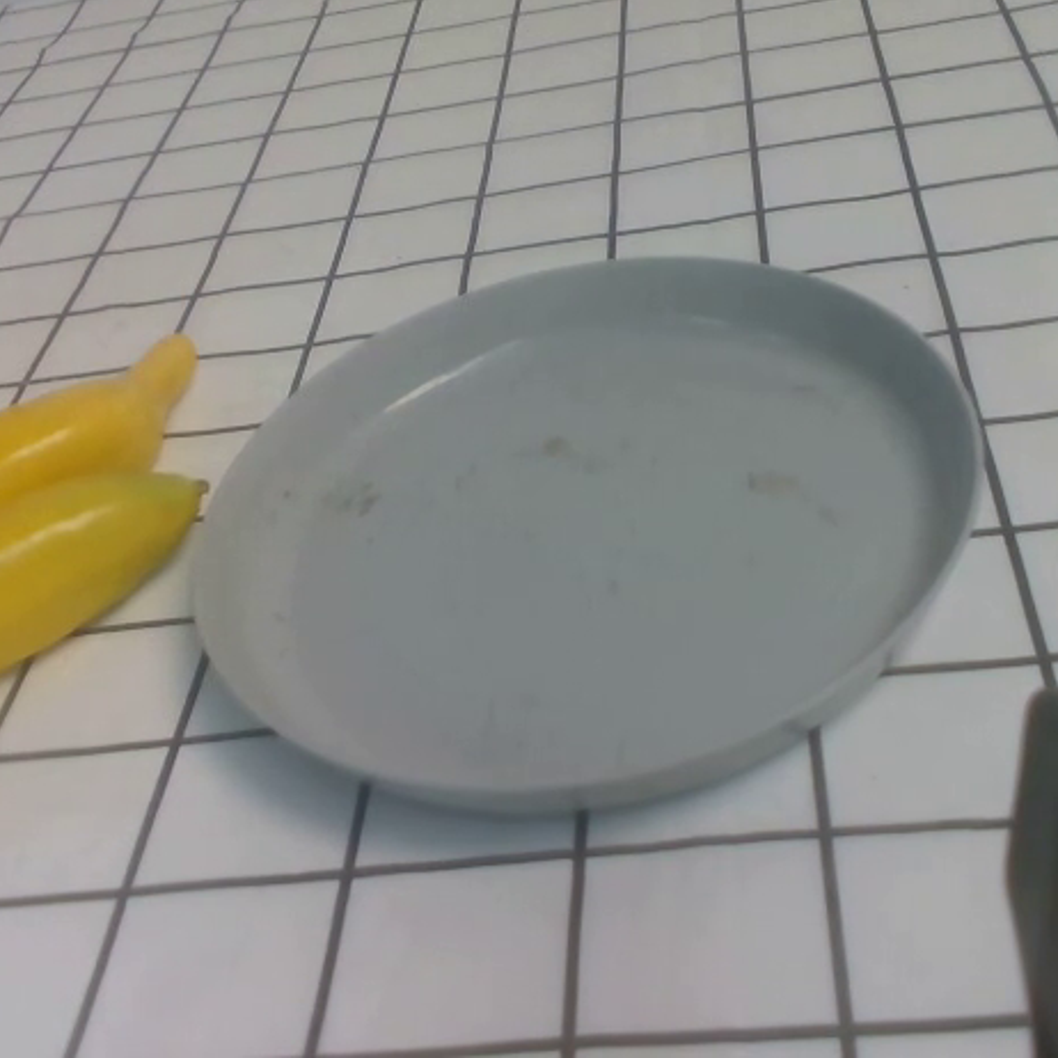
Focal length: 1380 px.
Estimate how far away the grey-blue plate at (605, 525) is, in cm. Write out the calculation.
Physical size ≈ 19.0 cm
Edge pixels: (195, 597), (976, 477)
Size in pixels = √((976 − 195)² + (597 − 477)²) = 790 px
Depth = focal length × physical size / size in pixels = 1380 × 19.0 / 790 = 33.2 cm
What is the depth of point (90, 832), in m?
0.317
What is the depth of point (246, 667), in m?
0.330
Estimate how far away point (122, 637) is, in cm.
36.3
